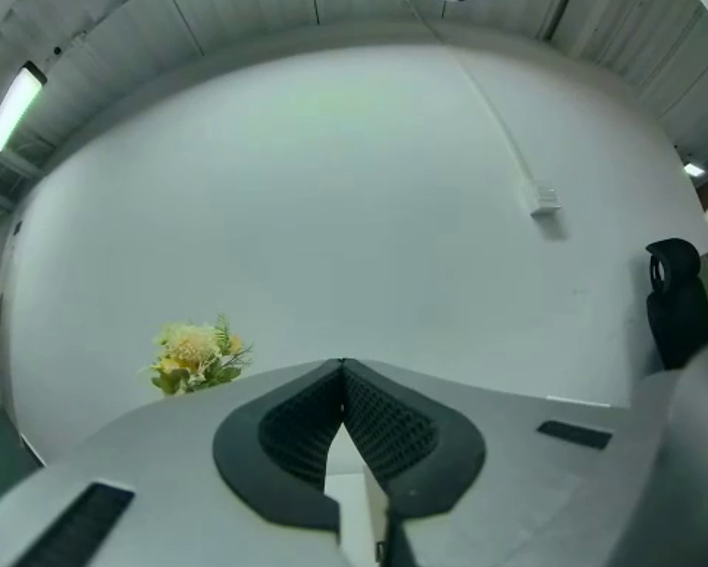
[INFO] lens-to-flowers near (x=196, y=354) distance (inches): 9.7
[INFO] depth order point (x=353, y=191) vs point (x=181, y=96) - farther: point (x=181, y=96)
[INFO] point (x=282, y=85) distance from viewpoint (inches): 23.9
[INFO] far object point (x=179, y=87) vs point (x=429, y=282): point (x=179, y=87)
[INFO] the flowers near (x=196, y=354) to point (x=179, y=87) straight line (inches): 53.7
